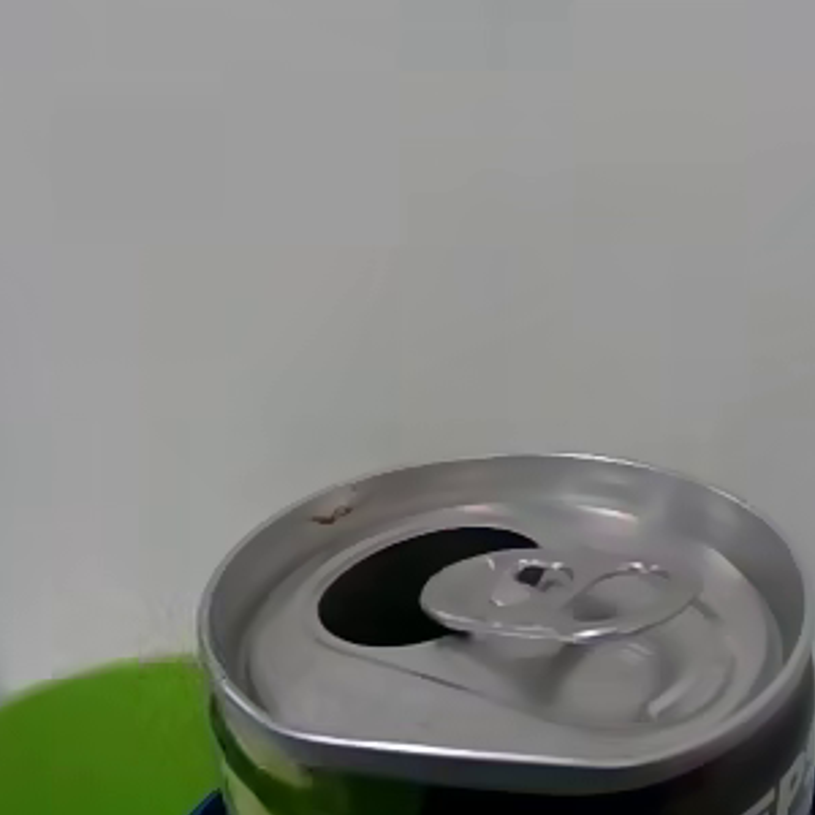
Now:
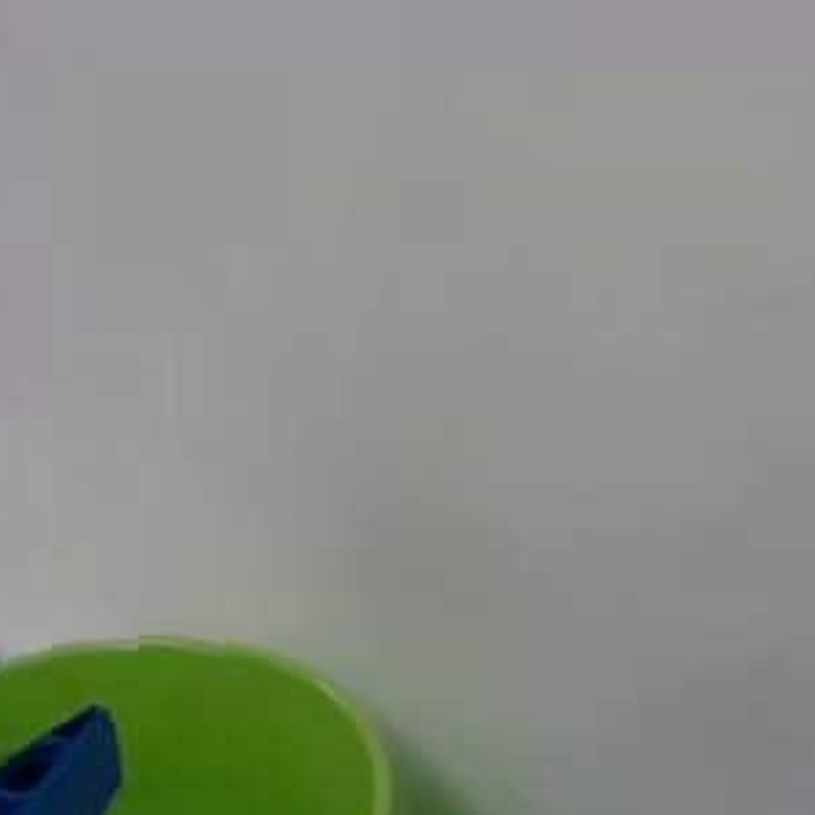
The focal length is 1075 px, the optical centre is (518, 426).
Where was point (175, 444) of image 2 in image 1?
[189, 480]
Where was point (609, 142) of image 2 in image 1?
[589, 191]
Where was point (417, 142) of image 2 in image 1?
[420, 196]
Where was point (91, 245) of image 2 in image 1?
[107, 300]
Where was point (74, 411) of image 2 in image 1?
[87, 457]
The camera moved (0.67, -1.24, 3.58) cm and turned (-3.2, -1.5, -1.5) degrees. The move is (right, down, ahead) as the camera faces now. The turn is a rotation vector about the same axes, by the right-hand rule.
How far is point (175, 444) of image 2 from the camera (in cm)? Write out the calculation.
Same point in image 1: (189, 480)
Lens distortion: small
With the camera's turn undone = (189, 480) rotated by (3.2, 1.5, 1.5) degrees = (219, 412)
Parallax in x = 219 - 175 = 44 px
Pixels from centre = 219 - 518 = -299 px
Depth = (focal length × move right - pixels from centre × move ahead) / parallax = (1075 × 0.67 - (-299) × 3.58) / 44 = (720.25 - (-1070.42)) / 44 = 1790.67 / 44 = 40.7 cm
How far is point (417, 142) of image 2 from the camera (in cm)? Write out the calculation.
Same point in image 1: (420, 196)
Lens distortion: small
With the camera's turn undone = (420, 196) rotated by (3.2, 1.5, 1.5) degrees = (454, 131)
Parallax in x = 454 - 417 = 37 px
Pixels from centre = 454 - 518 = -64 px
Depth = (focal length × move right - pixels from centre × move ahead) / parallax = (1075 × 0.67 - (-64) × 3.58) / 37 = (720.25 - (-229.12)) / 37 = 949.37 / 37 = 25.7 cm
